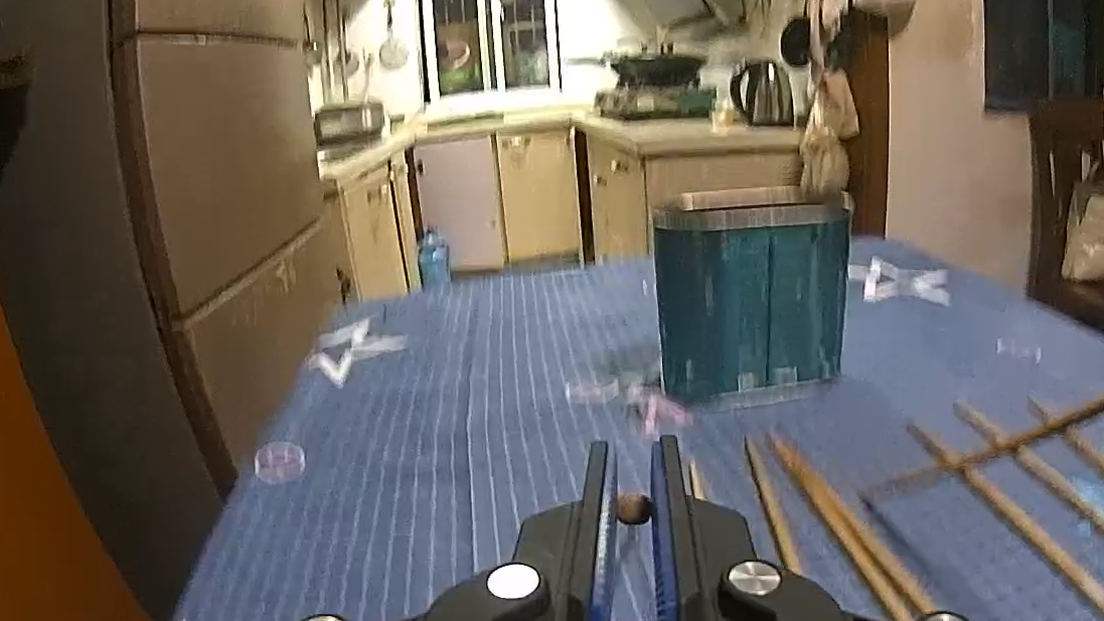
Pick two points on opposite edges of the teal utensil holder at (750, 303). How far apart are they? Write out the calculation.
Real span ≈ 13.9 cm
Edge pixels: (657, 300), (845, 287)
Apparent span = √((845 - 657)² + (300 - 287)²) = 188 px
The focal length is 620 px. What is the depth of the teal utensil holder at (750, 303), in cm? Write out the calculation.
Distance = focal length · real span / apparent span = 620 · 13.9 / 188 = 45.8 cm
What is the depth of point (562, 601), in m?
0.078
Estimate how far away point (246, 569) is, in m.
0.296
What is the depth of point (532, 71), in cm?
335.3
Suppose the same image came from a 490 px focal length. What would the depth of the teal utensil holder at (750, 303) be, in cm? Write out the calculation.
Distance = focal length · real span / apparent span = 490 · 13.9 / 188 = 36.2 cm
